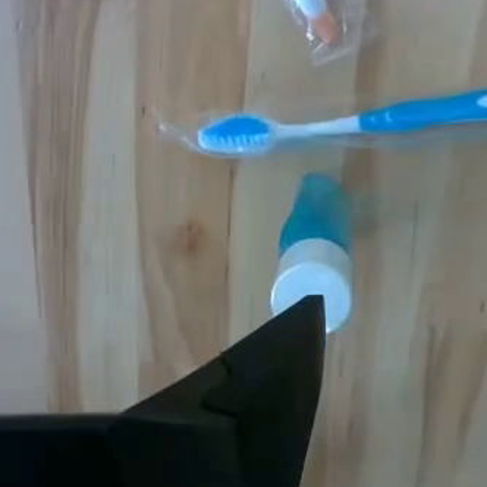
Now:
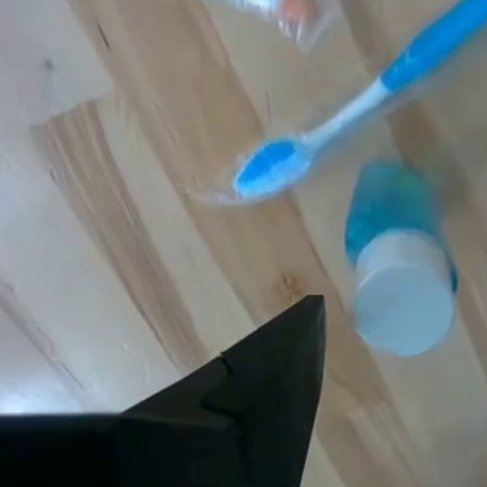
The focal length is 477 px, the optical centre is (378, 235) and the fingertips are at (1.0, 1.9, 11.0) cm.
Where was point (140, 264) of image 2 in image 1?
[58, 148]
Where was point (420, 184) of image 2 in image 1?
[348, 209]
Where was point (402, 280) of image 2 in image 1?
[321, 279]
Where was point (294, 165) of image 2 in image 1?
[257, 143]
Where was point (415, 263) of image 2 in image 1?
[334, 271]
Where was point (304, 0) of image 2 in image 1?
[335, 27]
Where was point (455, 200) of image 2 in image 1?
[365, 233]
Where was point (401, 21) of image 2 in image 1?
[394, 84]
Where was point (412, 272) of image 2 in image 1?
[330, 277]
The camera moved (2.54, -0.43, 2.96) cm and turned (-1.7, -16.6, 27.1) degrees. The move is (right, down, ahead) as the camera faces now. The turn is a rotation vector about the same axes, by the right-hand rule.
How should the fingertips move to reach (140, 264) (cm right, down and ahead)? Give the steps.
In image 1: (58, 148)
Lens distortion: small
Corrected for the turn = (58, 148) rotated by (1.7, 16.6, -27.1) degrees = (219, 252)
Parallax in x = 219 - 140 = 79 px
Pixels from centre = 219 - 378 = -159 px
Depth = (focal length × move right - pixels from centre × move ahead) / parallax = (477 × 2.54 - (-159) × 2.96) / 79 = (1211.58 - (-470.64)) / 79 = 1682.22 / 79 = 21.3 cm
Right of the camera = (x - centre x) × depth / focal length = (140 - 378) × 21.3 / 477 = -10.6 cm
Down from the camera = (y - centre y) × depth / focal length = (264 - 235) × 21.3 / 477 = 1.3 cm
From the fingertips = (right, down, depth) - fingertips = (-10.6, 1.3, 21.3) - (1.0, 1.9, 11.0) = (-11.6, -0.6, 10.3) cm
Would the fingertips close on that exact spot? no
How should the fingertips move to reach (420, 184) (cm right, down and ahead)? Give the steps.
In image 1: (348, 209)
Lens distortion: small
Corrected for the turn = (348, 209) rotated by (1.7, 16.6, -27.1) degrees = (471, 179)
Parallax in x = 471 - 420 = 51 px
Pixels from centre = 471 - 378 = 93 px
Depth = (focal length × move right - pixels from centre × move ahead) / parallax = (477 × 2.54 - 93 × 2.96) / 51 = (1211.58 - 275.28) / 51 = 936.3 / 51 = 18.4 cm
Right of the camera = (x - centre x) × depth / focal length = (420 - 378) × 18.4 / 477 = 1.6 cm
Down from the camera = (y - centre y) × depth / focal length = (184 - 235) × 18.4 / 477 = -2.0 cm
From the fingertips = (right, down, depth) - fingertips = (1.6, -2.0, 18.4) - (1.0, 1.9, 11.0) = (0.6, -3.9, 7.4) cm
Would the fingertips close on that exact spot? no
